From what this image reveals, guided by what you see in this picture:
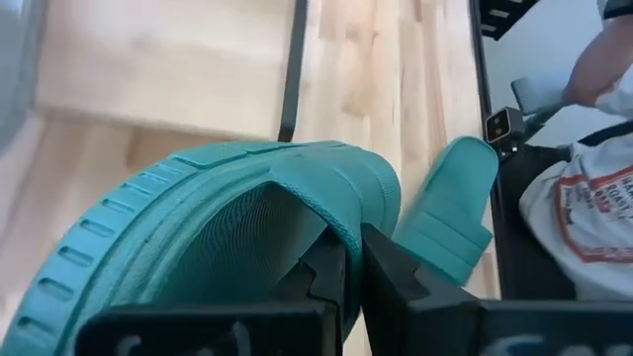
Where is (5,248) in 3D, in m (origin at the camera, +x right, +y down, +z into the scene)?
(-0.322, 0.070, 0.326)

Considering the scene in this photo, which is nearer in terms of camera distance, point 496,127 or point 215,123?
point 215,123

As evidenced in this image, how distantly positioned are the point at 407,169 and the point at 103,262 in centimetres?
42.8

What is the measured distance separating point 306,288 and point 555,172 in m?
0.94

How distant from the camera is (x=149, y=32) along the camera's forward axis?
26.9 centimetres

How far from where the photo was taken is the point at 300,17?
0.28 m

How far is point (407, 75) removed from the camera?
20.10 inches

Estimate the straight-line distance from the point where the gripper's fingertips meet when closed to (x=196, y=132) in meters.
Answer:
0.19

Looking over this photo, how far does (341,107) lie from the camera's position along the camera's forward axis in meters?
0.47

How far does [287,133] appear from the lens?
25.7cm

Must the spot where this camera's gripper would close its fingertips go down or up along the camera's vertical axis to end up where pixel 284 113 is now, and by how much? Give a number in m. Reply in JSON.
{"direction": "up", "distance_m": 0.074}

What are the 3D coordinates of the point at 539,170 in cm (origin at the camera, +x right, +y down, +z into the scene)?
(57.3, -2.7, 82.6)

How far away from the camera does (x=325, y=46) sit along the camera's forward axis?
1.615 feet

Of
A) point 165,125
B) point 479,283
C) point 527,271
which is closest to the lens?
point 165,125

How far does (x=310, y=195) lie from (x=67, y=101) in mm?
246

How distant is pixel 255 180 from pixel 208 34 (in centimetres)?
24.4

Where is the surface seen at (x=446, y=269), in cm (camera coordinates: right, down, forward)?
(14.5, 10.1, 36.4)

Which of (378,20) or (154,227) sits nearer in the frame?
(154,227)

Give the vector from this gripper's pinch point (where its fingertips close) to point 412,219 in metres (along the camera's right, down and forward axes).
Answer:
(0.109, 0.029, 0.299)

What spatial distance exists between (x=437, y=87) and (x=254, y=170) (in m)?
0.50

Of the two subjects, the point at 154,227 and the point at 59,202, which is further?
the point at 59,202

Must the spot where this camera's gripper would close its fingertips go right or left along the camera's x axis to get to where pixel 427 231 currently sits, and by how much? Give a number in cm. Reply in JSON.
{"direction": "right", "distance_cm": 12.2}

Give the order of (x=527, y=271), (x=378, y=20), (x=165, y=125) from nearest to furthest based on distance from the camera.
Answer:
(x=165, y=125) → (x=378, y=20) → (x=527, y=271)

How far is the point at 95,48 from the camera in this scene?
253 mm

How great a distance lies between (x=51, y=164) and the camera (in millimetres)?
359

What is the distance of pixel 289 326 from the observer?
3.5 cm

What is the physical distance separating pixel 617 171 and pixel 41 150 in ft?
3.20
